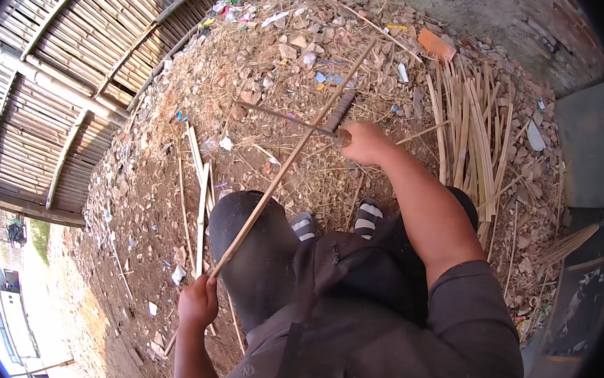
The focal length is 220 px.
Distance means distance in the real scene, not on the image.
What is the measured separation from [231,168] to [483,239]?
1.071 metres

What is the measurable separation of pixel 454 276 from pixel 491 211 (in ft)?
1.949

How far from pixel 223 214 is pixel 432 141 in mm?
806

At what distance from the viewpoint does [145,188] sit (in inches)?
41.91

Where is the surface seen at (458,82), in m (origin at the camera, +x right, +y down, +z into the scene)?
(0.679, -0.450, 0.689)

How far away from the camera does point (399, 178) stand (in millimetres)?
352

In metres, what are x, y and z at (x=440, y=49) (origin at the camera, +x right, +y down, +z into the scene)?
(0.651, -0.638, 0.718)

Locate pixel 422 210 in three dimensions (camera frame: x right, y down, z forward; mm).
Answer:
(187, 34, 306)

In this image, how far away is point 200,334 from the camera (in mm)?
331

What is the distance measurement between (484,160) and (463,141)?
120 millimetres

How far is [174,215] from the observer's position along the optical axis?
960mm

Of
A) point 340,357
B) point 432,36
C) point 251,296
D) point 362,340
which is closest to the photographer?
point 340,357

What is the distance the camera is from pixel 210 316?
1.175ft

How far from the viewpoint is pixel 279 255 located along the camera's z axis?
426 mm

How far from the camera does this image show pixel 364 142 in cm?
40.7

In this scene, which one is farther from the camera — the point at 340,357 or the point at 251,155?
the point at 251,155

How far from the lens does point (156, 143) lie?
1.057 m

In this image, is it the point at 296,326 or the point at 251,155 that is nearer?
the point at 296,326

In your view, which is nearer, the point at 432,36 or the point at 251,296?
the point at 251,296

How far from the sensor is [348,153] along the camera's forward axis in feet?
1.421

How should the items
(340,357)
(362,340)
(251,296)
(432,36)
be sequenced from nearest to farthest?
(340,357)
(362,340)
(251,296)
(432,36)

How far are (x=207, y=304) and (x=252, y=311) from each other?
9.8 cm

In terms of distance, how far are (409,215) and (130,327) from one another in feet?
5.296
